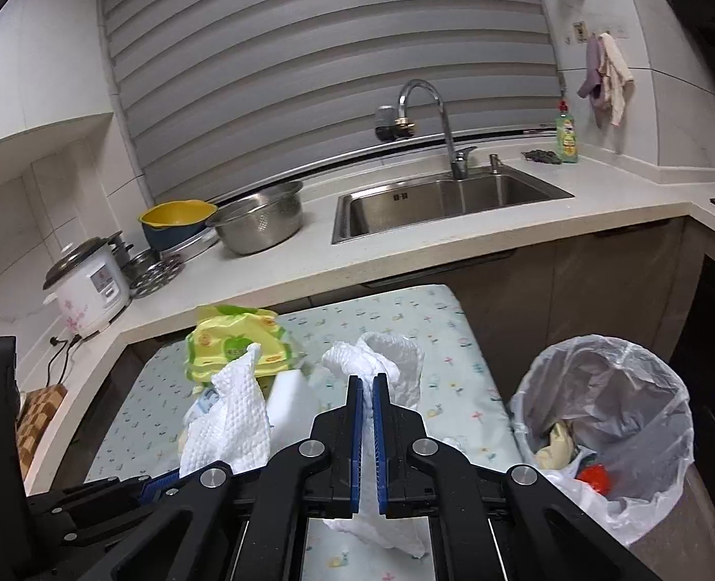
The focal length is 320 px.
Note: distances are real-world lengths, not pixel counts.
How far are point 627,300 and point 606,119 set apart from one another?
59.2cm

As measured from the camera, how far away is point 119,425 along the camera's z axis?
0.444 meters

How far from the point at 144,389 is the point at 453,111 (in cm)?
120.6

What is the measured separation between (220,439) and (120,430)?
50.6 cm

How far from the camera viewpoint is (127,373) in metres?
0.614

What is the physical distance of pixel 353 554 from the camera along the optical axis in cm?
21.1

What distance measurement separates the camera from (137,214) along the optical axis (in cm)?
103.6

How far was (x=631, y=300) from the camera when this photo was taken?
626mm

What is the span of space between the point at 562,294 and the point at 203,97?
1.247 m

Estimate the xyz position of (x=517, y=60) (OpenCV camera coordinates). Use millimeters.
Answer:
(570, -852, 824)

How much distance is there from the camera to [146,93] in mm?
829

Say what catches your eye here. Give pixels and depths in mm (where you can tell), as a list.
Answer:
- lined trash bin [618, 368]: 300 mm
- crumpled white paper towel [367, 368]

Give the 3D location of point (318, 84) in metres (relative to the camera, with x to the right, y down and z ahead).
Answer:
(-0.134, -0.686, 0.893)

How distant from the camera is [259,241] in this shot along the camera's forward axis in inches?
28.95

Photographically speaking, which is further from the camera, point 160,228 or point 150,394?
point 160,228

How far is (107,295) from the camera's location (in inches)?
26.03

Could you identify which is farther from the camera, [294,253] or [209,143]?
[209,143]
